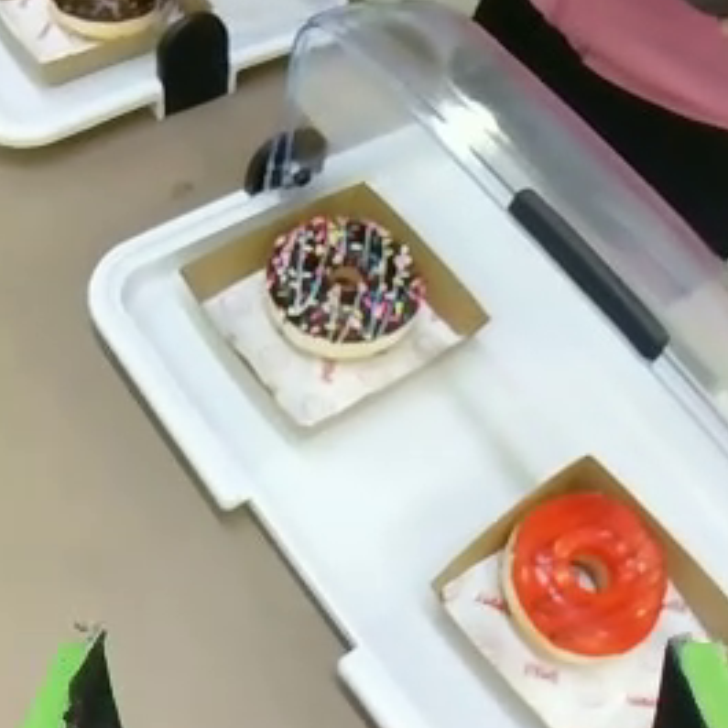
In photo terms, if a rope tied to the red-glazed donut at x=589, y=581 is pulled leftwards, does the red-glazed donut at x=589, y=581 move toward the centre or away from the centre? -> toward the centre
If sunlight bounced off a mirror at the chocolate donut at x=344, y=284 and landed on the red-glazed donut at x=589, y=581, which way in the frame would the reflected light travel, left or right? -> right
